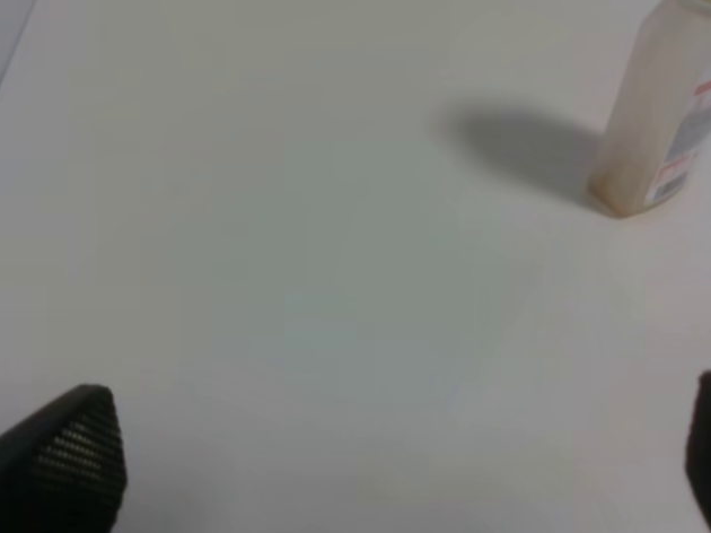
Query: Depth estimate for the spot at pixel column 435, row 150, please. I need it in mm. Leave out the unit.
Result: 448
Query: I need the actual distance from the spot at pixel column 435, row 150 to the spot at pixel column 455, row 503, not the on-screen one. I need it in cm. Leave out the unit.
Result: 23.3
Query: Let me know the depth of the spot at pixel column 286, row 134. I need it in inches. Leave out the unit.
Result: 18.1
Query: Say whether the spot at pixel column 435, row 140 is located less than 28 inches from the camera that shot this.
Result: Yep
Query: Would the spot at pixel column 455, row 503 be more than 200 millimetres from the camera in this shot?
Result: Yep
